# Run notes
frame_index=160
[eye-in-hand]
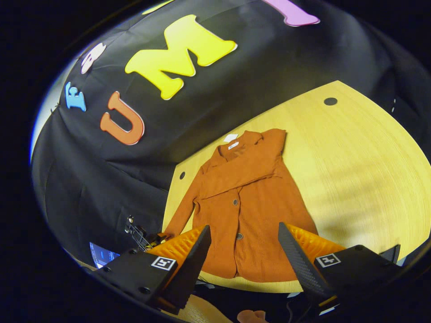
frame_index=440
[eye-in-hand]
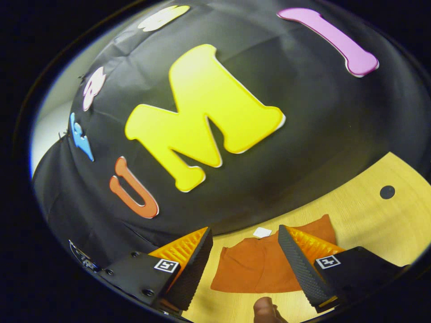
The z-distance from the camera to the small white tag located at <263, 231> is four hundred seventy-seven millimetres.
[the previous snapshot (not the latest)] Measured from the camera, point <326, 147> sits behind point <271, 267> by seventy-five millimetres.
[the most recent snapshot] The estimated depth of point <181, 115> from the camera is three hundred fifteen millimetres.
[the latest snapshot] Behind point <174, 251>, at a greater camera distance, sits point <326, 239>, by one hundred sixty-two millimetres.
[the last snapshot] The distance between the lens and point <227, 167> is three hundred sixty-six millimetres.
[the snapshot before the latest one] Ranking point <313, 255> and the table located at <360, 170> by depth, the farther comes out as the table located at <360, 170>.
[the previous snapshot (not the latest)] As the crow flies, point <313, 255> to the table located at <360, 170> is two hundred ninety-four millimetres.
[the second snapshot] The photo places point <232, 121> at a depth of two hundred ninety-eight millimetres.
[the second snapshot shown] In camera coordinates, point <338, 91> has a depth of one hundred ninety-three millimetres.
